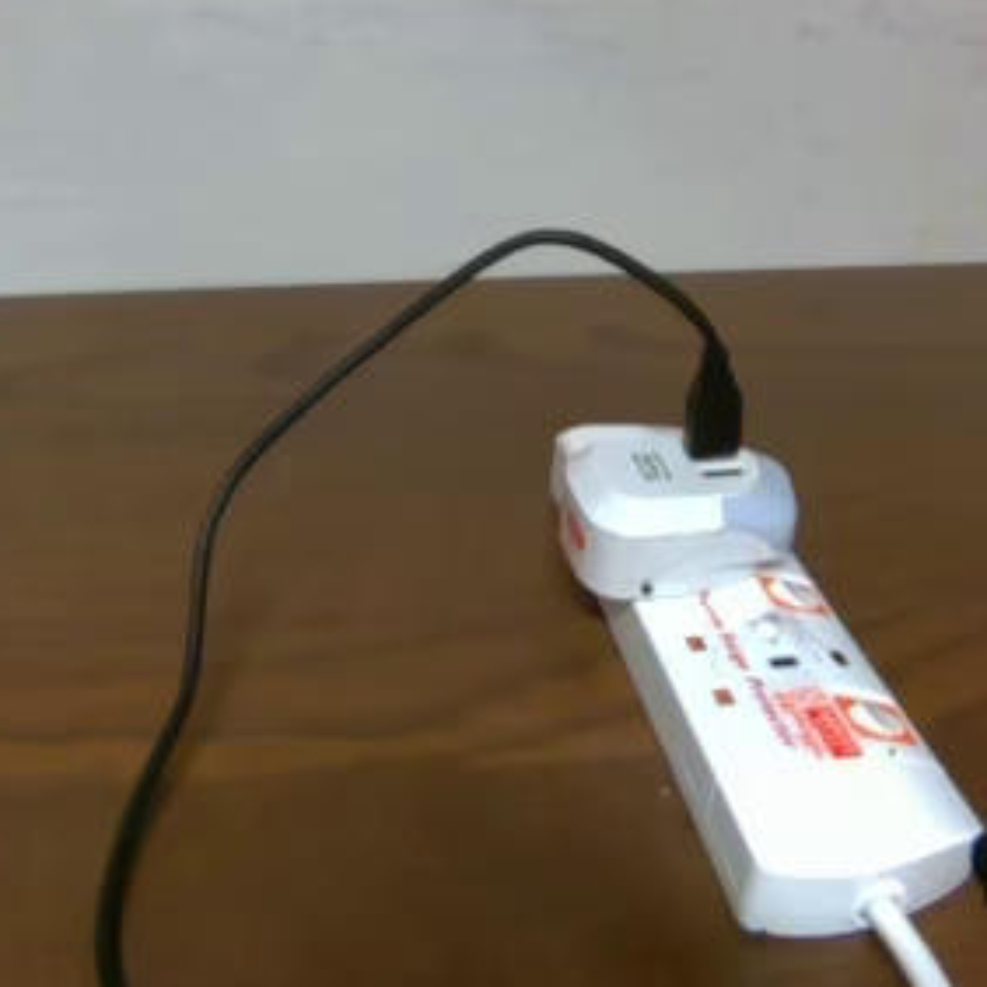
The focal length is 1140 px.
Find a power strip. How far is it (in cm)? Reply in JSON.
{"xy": [834, 817], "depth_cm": 27.8}
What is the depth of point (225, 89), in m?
0.569
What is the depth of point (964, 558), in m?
0.415
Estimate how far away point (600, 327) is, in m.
0.586
